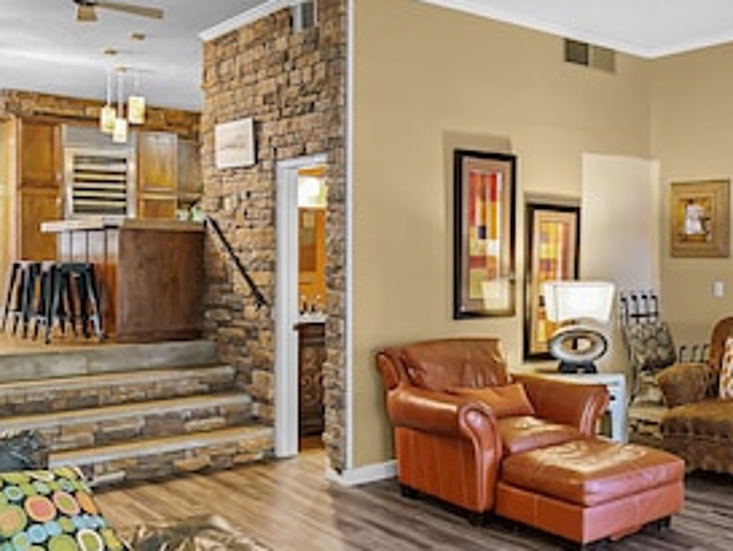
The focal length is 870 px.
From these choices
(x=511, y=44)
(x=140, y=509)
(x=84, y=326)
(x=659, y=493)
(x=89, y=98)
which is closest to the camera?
(x=659, y=493)

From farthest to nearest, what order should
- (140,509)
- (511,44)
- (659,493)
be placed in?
(511,44) > (140,509) > (659,493)

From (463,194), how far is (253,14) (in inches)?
84.4

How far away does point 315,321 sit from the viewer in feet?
21.7

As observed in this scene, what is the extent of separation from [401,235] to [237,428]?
6.22 ft

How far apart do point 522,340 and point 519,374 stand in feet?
2.25

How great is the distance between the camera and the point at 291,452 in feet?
21.2

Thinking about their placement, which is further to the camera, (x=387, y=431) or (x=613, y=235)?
(x=613, y=235)

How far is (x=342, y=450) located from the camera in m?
5.61

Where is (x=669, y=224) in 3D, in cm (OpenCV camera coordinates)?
(250, -42, 688)

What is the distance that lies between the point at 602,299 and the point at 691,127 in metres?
1.85

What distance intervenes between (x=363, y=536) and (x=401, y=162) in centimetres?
242

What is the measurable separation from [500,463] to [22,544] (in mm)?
2531

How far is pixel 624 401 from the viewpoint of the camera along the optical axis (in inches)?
228

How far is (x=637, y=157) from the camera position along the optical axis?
6.95 meters

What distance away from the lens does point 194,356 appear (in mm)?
7110

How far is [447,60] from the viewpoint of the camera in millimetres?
5977

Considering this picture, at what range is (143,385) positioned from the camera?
649 cm

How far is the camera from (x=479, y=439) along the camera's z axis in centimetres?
450

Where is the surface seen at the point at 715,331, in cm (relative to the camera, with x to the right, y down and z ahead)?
(243, 39, 577)

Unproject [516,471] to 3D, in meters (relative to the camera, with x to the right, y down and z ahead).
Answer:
(0.77, 1.00, 4.38)

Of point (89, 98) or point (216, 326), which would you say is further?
point (89, 98)

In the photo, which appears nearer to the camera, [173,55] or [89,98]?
[173,55]
